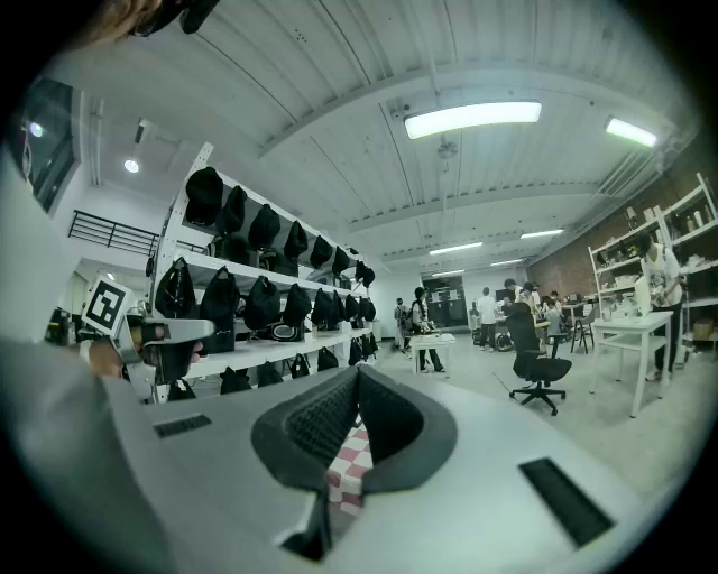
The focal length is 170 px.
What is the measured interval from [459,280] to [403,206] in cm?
318.6

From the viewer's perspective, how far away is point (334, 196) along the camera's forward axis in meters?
2.28

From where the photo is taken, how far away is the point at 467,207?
230.3 centimetres

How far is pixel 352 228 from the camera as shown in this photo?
117.78 inches

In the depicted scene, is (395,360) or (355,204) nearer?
(355,204)

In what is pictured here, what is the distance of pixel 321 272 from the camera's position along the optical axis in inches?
62.34

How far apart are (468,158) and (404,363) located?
3.76 metres

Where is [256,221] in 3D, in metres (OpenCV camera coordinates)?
(-0.505, -0.309, 0.728)

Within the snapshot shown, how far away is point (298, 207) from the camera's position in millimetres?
2405

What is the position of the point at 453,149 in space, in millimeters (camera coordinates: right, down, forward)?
(817, -1166, 1119)

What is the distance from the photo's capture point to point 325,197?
2.29 m

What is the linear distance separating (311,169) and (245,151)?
76.0 centimetres

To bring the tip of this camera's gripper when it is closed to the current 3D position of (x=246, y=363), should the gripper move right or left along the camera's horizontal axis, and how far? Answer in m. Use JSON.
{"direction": "left", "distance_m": 0.485}

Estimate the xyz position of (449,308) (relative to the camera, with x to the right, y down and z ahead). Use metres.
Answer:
(2.654, 0.728, 4.615)

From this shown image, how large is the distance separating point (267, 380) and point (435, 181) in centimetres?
272.0

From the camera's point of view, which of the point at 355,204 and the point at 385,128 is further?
the point at 355,204

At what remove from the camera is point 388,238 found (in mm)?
3746

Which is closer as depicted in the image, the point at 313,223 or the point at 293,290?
the point at 293,290

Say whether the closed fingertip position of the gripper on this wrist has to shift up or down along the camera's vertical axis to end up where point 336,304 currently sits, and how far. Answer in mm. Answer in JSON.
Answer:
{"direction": "down", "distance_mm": 106}

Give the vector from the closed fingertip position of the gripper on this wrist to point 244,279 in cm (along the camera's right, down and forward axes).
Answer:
(-57.4, -7.6, 65.1)

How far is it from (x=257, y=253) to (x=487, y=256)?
17.931 feet

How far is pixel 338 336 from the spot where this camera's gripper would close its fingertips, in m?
1.31

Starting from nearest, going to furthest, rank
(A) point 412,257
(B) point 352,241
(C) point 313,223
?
1. (C) point 313,223
2. (B) point 352,241
3. (A) point 412,257

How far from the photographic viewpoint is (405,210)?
2.60m

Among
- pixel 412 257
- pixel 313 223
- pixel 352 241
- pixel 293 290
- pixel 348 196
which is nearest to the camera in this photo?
pixel 293 290

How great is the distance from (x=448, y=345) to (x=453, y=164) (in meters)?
2.29

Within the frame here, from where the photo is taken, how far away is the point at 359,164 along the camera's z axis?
1.73 m
